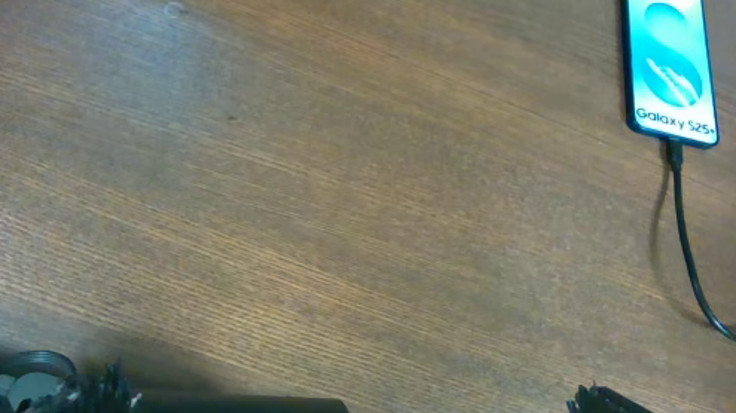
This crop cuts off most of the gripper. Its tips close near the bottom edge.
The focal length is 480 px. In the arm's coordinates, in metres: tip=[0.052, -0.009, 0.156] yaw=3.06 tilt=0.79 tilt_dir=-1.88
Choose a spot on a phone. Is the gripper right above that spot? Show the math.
Phone: pixel (671, 91)
Going straight down, the gripper lands at: (284, 398)
Gap right in the image: about 0.290 m
Gap up in the image: about 0.231 m
Image right, in the arm's axes = (cos(yaw), sin(yaw)) = (cos(3.06), sin(3.06)) = (-0.997, 0.082)
Image up, in the arm's axes = (-sin(yaw), cos(yaw)) = (-0.082, -0.997)
Move = gap right * image right + gap up * image up = 0.290 * (-0.997, 0.082) + 0.231 * (-0.082, -0.997) = (-0.308, -0.207) m
New position = tip + move = (0.052, -0.009) + (-0.308, -0.207) = (-0.256, -0.216) m
Distance to move = sqrt((-0.308)^2 + (-0.207)^2) = 0.371 m
Lined up (within 0.02 m)? 0.371 >= 0.02, so no
